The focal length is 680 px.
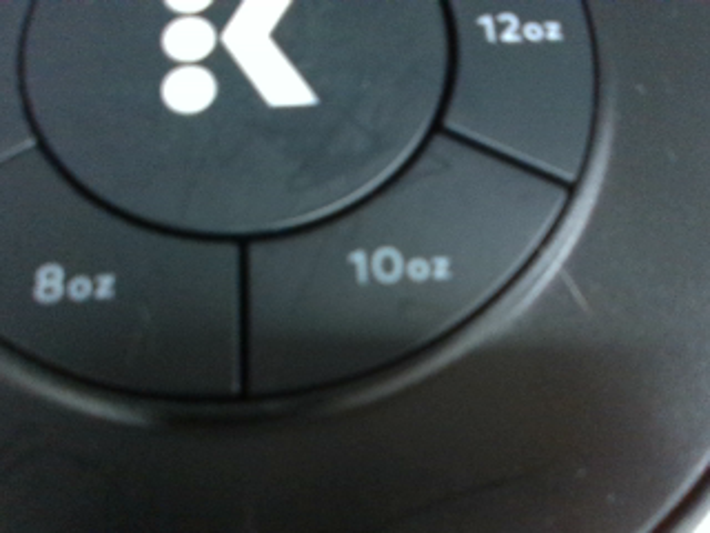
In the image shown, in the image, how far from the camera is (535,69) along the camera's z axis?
63mm

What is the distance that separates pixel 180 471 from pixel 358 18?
4.3cm

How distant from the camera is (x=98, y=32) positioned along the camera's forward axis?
63 mm

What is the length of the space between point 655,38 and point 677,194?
16mm

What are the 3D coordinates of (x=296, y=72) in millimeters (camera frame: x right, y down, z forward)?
(-6, -18, 62)

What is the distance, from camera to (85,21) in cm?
6.3

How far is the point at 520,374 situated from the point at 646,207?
1.9cm

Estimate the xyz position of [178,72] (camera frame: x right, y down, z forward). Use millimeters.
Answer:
(-17, -17, 62)

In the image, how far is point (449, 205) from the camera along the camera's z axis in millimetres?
59

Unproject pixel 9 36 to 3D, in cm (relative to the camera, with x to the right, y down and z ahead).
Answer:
(-3.3, -2.1, 6.3)

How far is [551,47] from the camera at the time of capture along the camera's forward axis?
64 mm

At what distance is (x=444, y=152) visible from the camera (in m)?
0.061

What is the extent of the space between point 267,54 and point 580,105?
2.9 centimetres

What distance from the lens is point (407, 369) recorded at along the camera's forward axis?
5.5 centimetres

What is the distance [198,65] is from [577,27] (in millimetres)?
36

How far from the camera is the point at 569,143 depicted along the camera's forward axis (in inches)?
2.40

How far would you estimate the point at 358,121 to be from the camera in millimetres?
61
